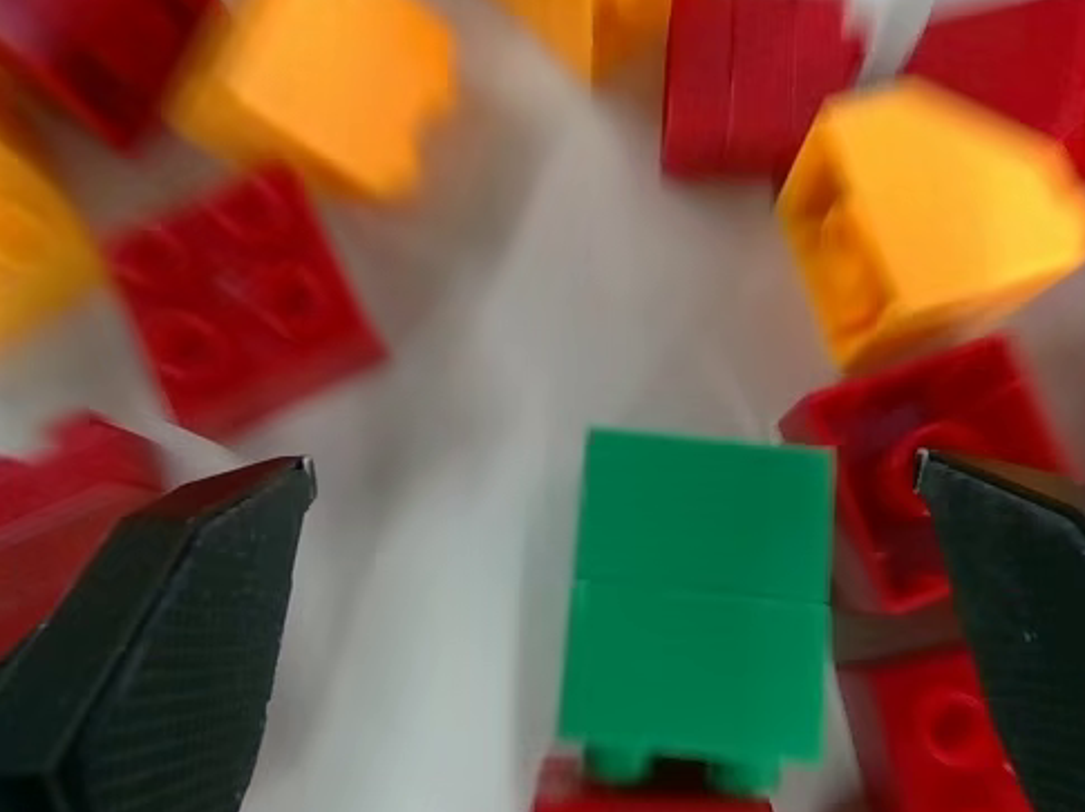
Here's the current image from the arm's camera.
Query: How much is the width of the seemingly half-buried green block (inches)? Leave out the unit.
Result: 1.2
